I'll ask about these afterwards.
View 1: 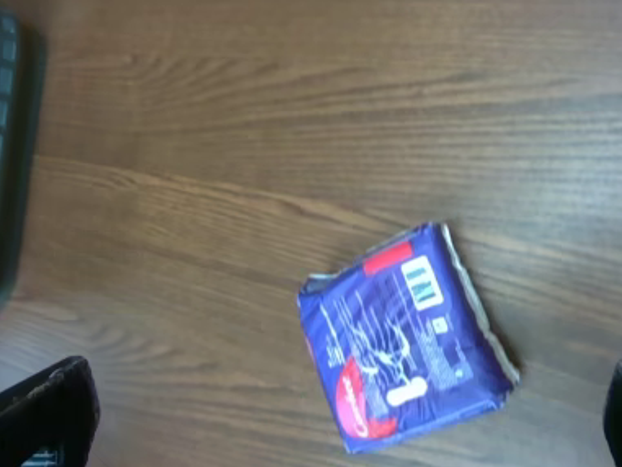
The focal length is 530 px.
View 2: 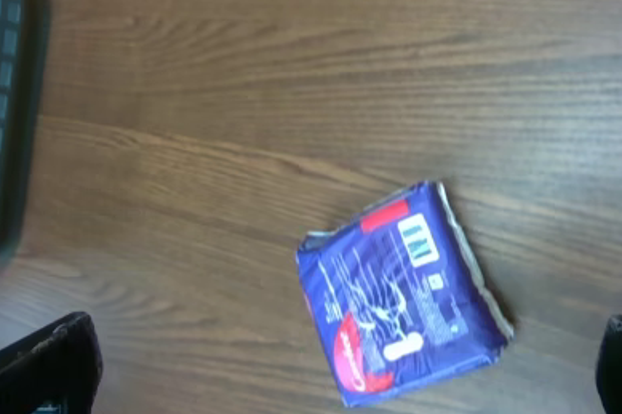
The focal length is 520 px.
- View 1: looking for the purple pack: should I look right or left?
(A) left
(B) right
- (B) right
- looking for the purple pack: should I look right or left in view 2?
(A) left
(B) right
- (B) right
